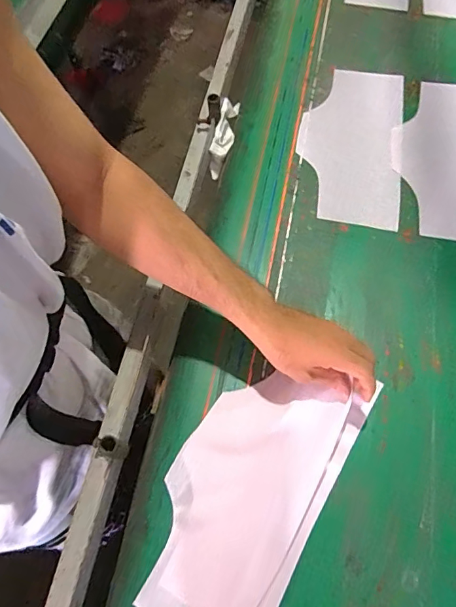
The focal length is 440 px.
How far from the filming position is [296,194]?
2.205 ft

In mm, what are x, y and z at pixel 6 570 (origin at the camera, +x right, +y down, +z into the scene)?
(-393, 479, 829)

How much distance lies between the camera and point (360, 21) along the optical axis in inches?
32.84

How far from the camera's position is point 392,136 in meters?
0.698

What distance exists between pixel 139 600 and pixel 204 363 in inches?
10.25

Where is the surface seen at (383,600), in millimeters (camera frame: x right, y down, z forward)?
(163, 311, 453)

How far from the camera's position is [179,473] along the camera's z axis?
52.0 cm

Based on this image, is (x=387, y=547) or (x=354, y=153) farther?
(x=354, y=153)

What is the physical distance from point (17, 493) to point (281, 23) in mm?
876

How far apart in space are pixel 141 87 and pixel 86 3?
534mm

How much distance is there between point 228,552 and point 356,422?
0.668 feet

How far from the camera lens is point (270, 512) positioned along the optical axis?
47.8cm

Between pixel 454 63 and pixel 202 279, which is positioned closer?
pixel 202 279

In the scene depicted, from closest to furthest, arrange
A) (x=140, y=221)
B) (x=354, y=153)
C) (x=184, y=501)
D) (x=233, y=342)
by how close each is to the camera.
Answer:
(x=140, y=221), (x=184, y=501), (x=233, y=342), (x=354, y=153)

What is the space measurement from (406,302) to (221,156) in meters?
0.377

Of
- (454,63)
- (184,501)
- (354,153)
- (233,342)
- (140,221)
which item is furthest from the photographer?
(454,63)

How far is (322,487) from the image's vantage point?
1.617 feet

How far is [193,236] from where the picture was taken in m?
0.471

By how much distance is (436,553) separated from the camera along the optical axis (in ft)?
1.528

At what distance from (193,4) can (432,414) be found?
237.1 cm

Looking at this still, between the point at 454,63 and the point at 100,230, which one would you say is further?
the point at 454,63

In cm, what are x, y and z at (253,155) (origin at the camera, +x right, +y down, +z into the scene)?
(4.3, -24.2, 71.1)

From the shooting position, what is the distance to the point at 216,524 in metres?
0.487
